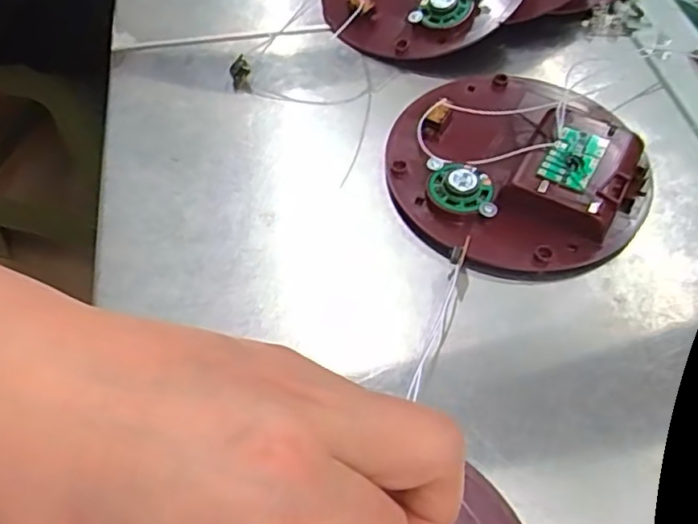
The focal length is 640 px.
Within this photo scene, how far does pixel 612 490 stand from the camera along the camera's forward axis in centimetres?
120.8

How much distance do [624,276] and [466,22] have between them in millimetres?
890

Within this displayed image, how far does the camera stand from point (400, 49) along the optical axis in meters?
0.35

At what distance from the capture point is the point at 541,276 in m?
0.28

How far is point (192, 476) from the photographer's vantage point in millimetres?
133

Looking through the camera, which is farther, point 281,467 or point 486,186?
point 486,186

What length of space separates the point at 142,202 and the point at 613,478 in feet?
3.87

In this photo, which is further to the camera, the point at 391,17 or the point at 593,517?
the point at 593,517

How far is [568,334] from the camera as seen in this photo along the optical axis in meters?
1.28

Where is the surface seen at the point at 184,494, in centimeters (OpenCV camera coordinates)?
(-3.4, 4.8, 13.2)

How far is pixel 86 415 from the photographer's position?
0.14 m

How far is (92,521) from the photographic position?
0.434 feet

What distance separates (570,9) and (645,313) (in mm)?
928

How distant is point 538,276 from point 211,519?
0.19 metres

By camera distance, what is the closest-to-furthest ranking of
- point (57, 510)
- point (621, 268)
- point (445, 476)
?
point (57, 510) < point (445, 476) < point (621, 268)

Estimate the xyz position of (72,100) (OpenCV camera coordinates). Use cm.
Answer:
(-34.9, -20.4, 80.7)

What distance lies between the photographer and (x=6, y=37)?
2.412 ft

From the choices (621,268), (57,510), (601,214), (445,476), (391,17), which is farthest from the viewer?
(621,268)

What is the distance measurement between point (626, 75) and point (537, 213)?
142 mm

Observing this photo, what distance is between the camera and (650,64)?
356 millimetres

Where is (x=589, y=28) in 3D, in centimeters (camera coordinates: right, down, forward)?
(14.2, -13.8, 37.7)

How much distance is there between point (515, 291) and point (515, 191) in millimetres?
999

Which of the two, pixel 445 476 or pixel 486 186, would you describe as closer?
pixel 445 476
